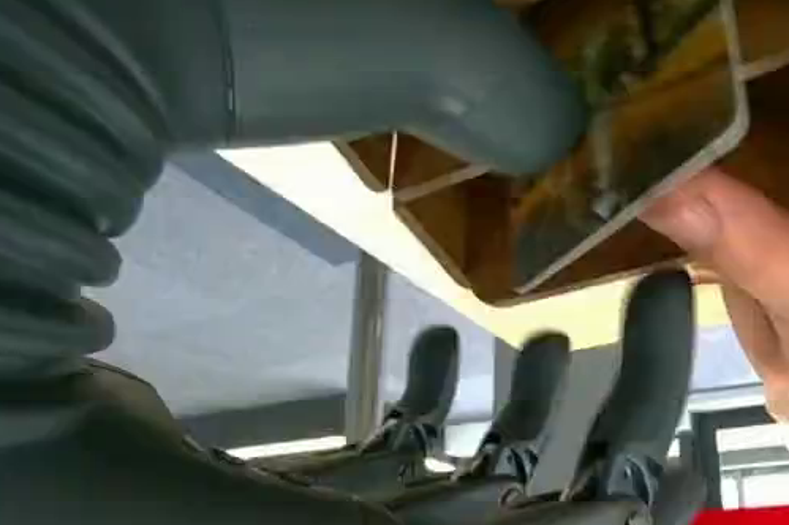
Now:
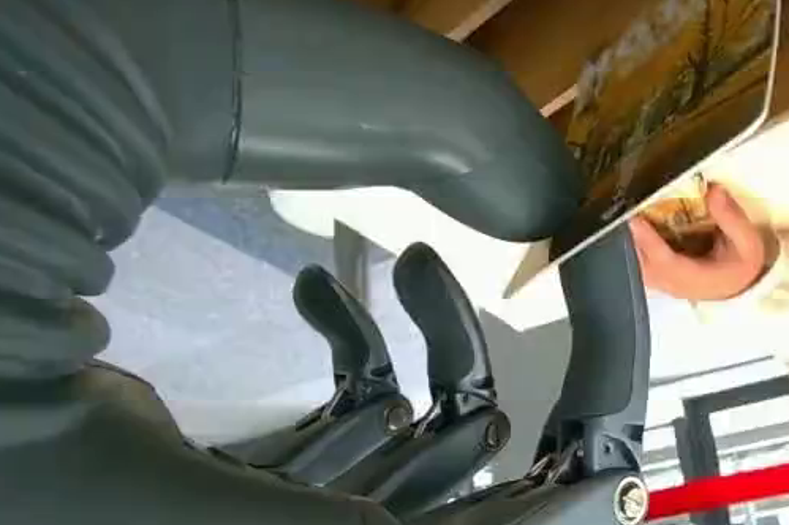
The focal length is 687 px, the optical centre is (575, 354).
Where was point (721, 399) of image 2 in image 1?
[730, 415]
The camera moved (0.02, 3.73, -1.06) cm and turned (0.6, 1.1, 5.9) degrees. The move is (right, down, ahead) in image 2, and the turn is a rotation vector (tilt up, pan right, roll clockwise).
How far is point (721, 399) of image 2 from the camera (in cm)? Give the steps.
In image 1: (730, 415)
Lens distortion: small
Corrected for the turn = (730, 415) rotated by (-0.6, -1.1, -5.9) degrees = (722, 406)
Disparity in y = 406 − 399 = 7 px, too small to triangulate
Estimated depth ≈ 339.7 cm
